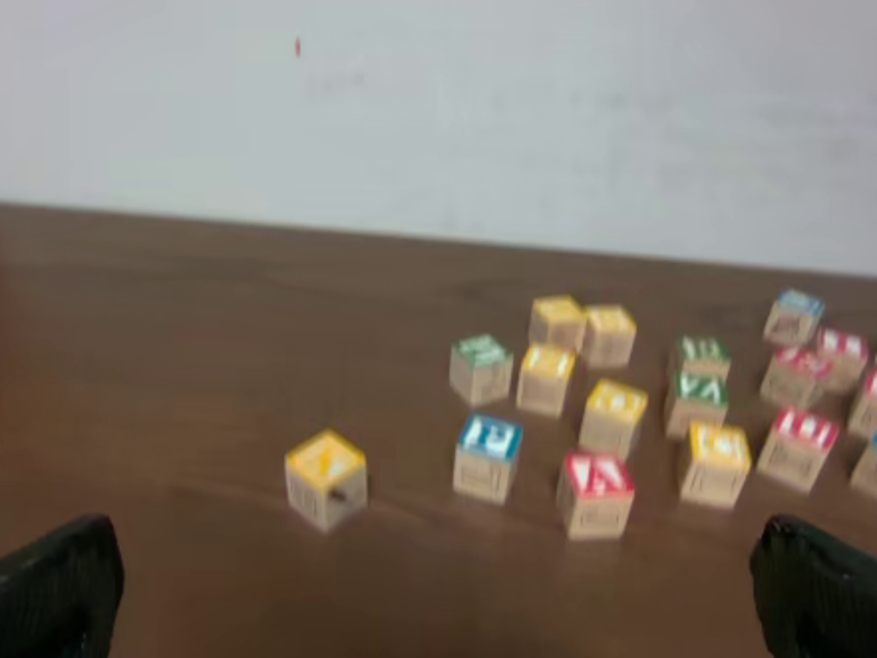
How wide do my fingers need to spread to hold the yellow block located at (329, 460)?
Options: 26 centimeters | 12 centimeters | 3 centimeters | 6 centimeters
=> 3 centimeters
